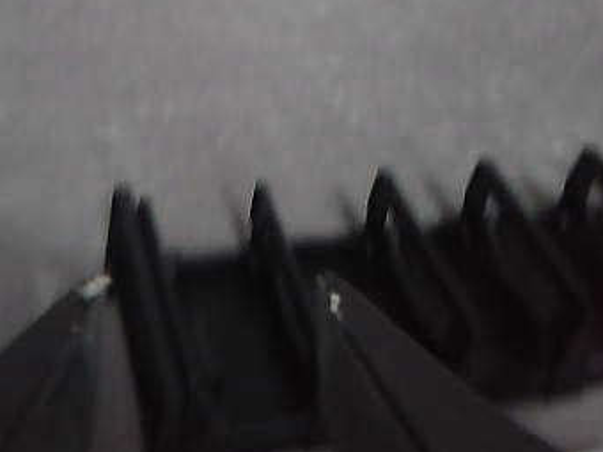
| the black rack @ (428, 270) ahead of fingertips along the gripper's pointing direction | 10 in |
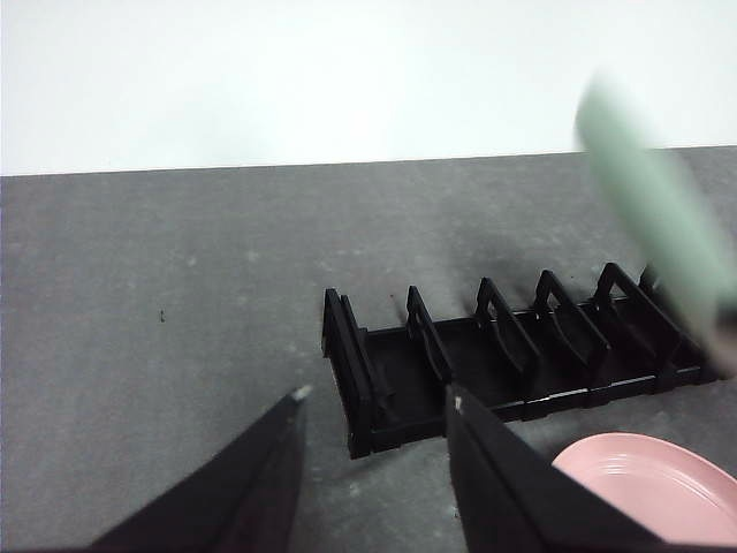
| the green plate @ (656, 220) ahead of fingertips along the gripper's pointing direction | 7 in |
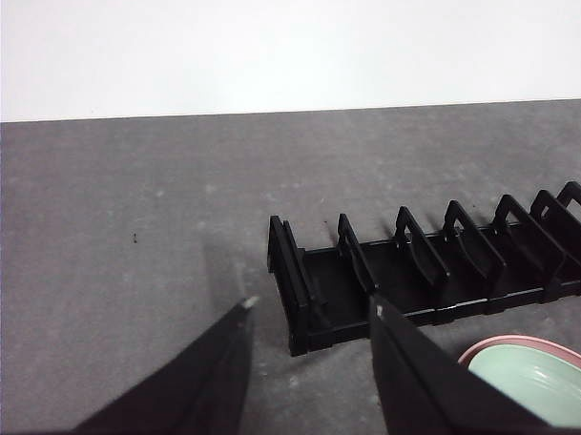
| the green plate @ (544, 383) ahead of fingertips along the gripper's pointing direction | 9 in |
